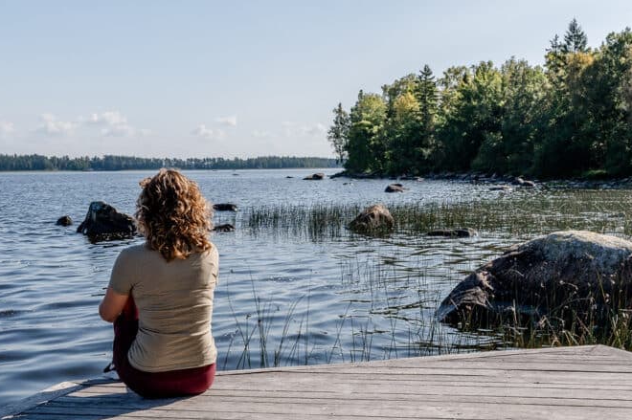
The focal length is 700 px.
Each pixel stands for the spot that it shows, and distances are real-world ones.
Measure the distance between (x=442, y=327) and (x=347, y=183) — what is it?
59.9m

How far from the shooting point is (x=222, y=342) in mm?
8092

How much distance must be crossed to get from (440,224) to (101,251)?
362 inches

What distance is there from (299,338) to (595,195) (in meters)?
27.9

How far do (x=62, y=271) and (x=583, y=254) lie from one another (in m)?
10.4

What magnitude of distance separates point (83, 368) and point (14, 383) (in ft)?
2.13

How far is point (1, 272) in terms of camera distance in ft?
47.6

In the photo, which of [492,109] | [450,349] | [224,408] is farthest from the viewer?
[492,109]

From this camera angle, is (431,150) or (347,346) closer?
(347,346)

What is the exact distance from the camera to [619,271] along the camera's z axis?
26.6ft

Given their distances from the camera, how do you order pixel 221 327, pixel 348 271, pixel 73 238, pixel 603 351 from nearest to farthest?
pixel 603 351
pixel 221 327
pixel 348 271
pixel 73 238

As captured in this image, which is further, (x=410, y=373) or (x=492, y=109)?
(x=492, y=109)

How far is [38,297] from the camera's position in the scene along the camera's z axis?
1160cm

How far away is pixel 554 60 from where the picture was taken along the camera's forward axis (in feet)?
231

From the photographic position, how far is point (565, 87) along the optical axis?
56312 mm

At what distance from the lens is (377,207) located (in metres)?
20.8

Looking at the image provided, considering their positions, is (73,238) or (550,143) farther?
(550,143)

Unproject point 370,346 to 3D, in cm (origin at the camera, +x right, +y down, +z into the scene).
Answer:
(59, 149, 760)

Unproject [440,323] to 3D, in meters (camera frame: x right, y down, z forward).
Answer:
(1.53, 1.40, 8.51)

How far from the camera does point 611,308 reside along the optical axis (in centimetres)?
749

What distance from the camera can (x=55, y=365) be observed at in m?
7.46

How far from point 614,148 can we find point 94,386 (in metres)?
48.0

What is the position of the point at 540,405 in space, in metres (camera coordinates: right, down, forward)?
(1.27, 1.10, 3.84)
